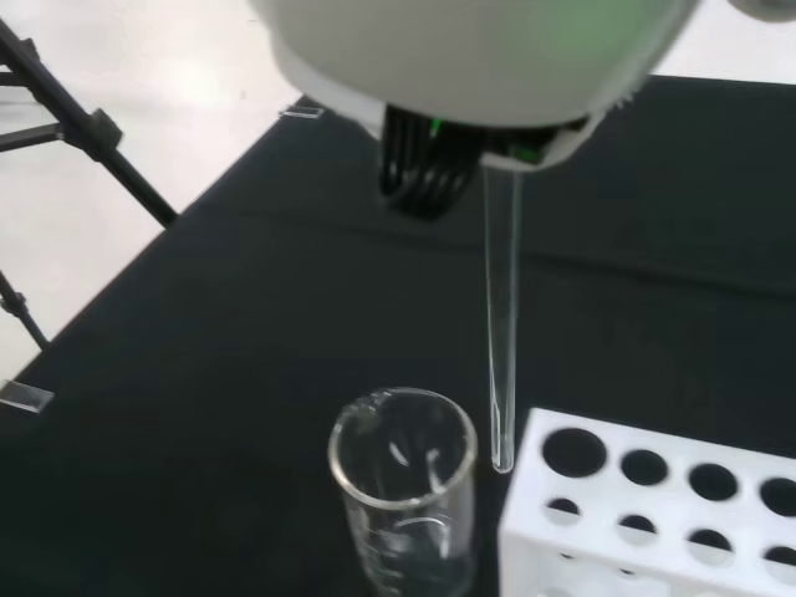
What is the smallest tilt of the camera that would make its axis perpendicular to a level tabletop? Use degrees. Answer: 49
